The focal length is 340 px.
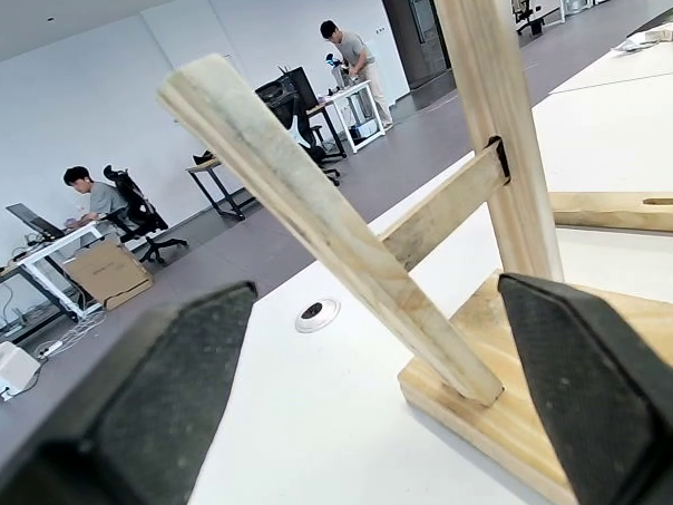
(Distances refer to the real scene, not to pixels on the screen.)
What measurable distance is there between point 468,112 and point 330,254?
4.52 inches

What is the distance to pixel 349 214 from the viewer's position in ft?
0.419

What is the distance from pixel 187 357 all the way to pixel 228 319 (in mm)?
19

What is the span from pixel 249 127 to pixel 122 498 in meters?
0.097

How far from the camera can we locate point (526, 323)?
8.2 cm

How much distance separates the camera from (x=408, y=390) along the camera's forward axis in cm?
23.8

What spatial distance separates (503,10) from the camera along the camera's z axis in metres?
0.148

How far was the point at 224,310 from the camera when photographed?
83mm

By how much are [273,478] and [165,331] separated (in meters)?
0.247

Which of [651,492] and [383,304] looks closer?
[651,492]

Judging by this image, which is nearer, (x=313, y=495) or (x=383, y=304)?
(x=383, y=304)

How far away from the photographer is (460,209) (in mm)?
170

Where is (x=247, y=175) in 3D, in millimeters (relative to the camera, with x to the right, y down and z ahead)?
(-29, -25, 115)

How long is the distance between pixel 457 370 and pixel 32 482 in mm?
165

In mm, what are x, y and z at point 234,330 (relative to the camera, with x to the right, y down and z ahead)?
(-26, 20, 87)

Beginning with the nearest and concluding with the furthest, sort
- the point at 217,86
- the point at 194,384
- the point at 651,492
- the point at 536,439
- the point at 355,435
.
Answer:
the point at 651,492 < the point at 194,384 < the point at 217,86 < the point at 536,439 < the point at 355,435

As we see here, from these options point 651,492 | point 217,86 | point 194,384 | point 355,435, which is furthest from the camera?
point 355,435

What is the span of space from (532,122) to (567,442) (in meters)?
0.161

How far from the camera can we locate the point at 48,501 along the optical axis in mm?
43

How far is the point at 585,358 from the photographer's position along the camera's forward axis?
0.193 ft

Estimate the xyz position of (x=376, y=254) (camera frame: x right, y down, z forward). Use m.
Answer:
(0.016, 0.001, 0.132)

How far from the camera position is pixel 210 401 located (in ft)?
0.237

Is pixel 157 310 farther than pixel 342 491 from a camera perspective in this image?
No
